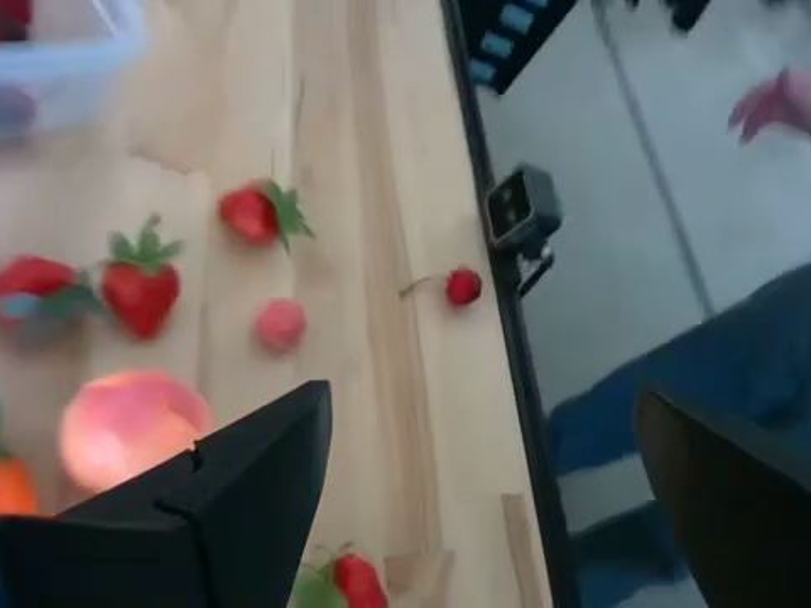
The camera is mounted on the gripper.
Horizontally, is the round fruit at (x=130, y=429) on the left of the gripper?
Answer: Yes.
In the camera view, which horizontal direction from the gripper is the tupperware at (x=7, y=76) in?
Answer: Left.
vertically in the picture, does the round fruit at (x=130, y=429) go down or up to reach the tupperware at (x=7, y=76)?
Answer: Up.
Moving 7 centimeters along the pointing direction, do the gripper's fingertips overshoot the tupperware at (x=7, y=76)?
Answer: No.
